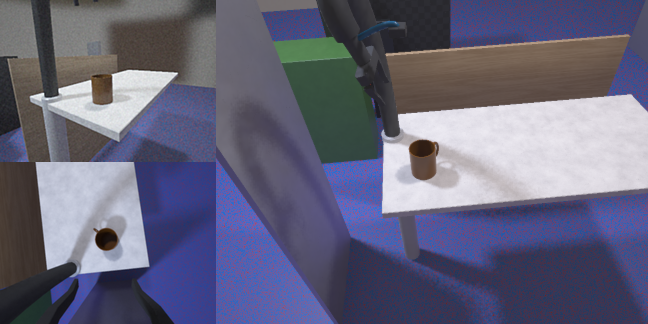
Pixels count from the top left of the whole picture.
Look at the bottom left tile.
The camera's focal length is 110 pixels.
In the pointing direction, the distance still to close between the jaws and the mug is 361 mm.
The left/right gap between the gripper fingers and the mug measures 5 mm right.
